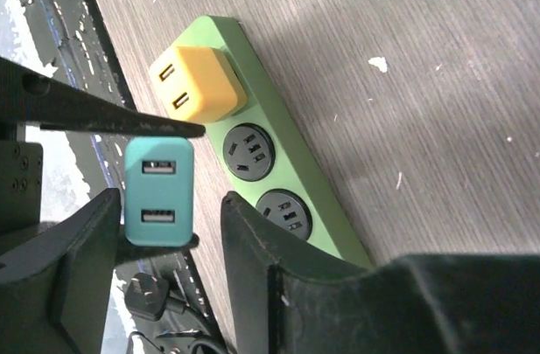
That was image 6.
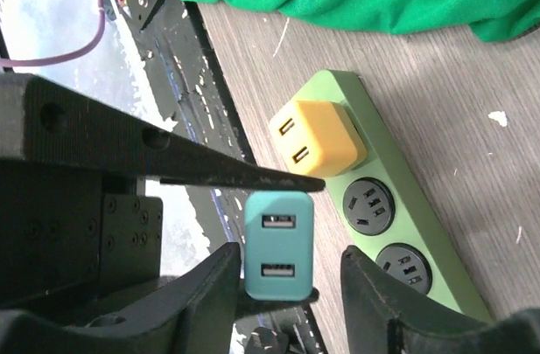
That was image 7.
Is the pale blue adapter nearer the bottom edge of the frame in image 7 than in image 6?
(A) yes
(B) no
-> A
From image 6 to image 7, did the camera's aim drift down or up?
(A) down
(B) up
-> B
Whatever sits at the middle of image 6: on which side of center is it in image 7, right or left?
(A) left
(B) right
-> B
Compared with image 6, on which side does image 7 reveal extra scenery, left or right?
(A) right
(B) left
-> B
